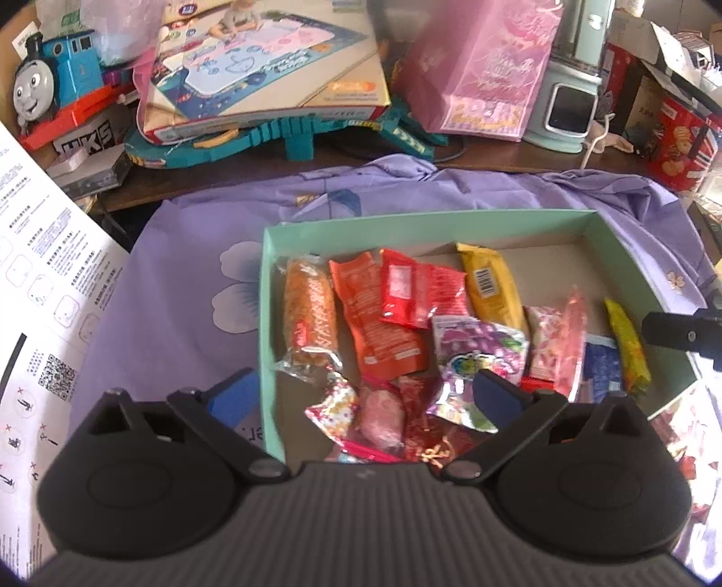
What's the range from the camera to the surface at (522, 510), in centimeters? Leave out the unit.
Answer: 4.5
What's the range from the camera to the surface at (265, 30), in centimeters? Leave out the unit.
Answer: 33.7
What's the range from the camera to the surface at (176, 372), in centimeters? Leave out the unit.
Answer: 24.8
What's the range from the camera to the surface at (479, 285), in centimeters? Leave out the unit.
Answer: 30.6
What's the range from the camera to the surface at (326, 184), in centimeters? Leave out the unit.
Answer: 38.9
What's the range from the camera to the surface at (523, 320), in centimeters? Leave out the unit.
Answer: 28.2
